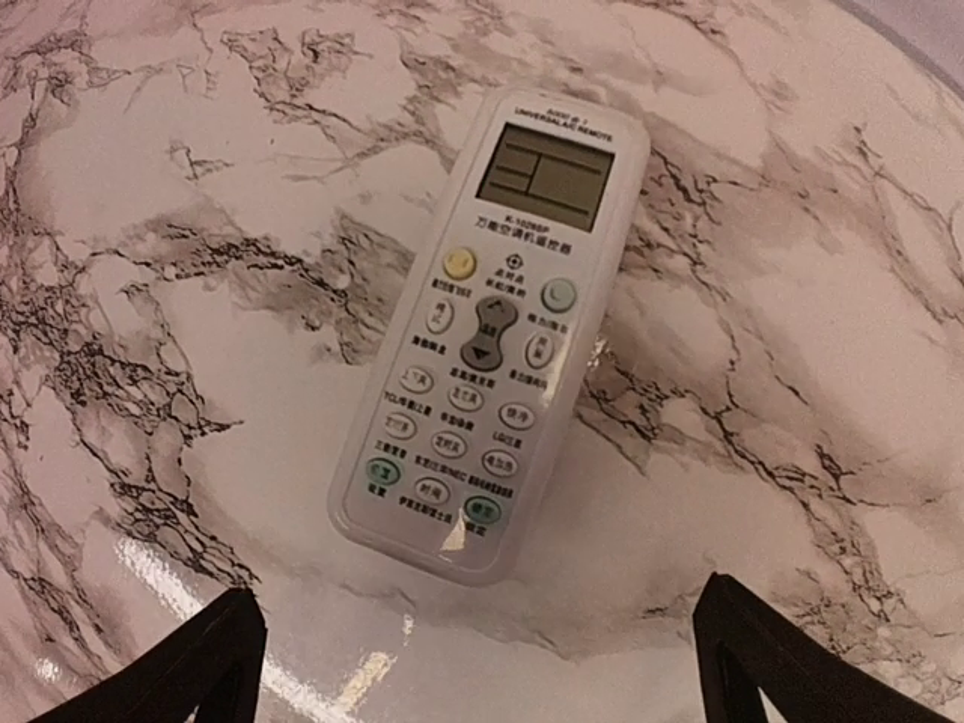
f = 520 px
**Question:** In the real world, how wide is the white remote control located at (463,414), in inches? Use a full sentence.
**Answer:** Side to side, the width of the white remote control located at (463,414) is about 1.9 in.

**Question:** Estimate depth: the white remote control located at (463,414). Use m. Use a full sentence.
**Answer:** The range from the camera to the white remote control located at (463,414) is 0.120 m.

